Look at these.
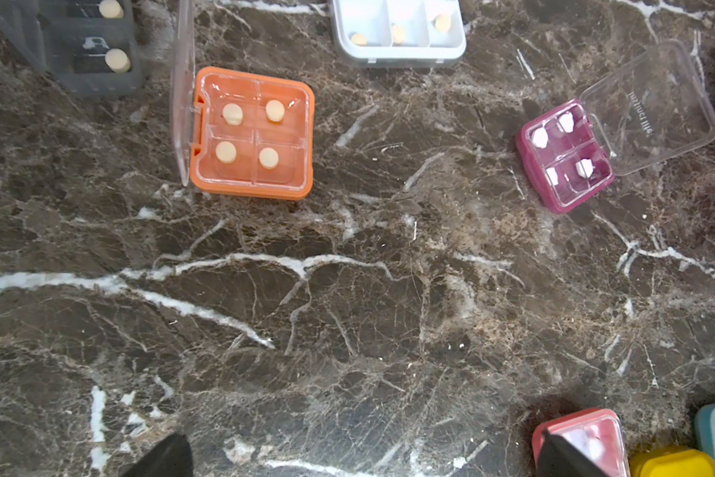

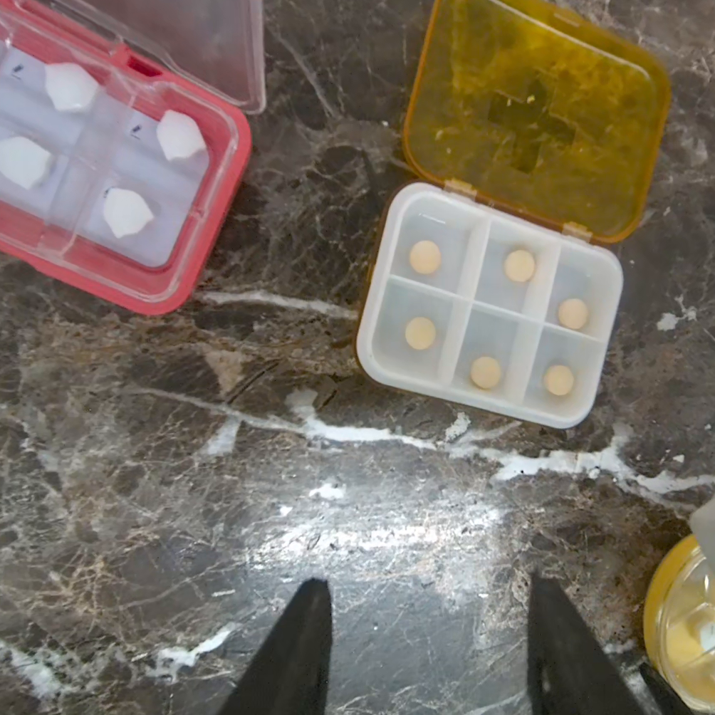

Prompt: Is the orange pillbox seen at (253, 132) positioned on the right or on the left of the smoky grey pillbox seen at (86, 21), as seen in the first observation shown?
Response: Right

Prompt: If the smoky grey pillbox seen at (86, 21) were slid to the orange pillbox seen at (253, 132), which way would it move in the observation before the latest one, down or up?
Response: Down

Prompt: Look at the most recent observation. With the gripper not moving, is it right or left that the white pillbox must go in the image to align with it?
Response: Left

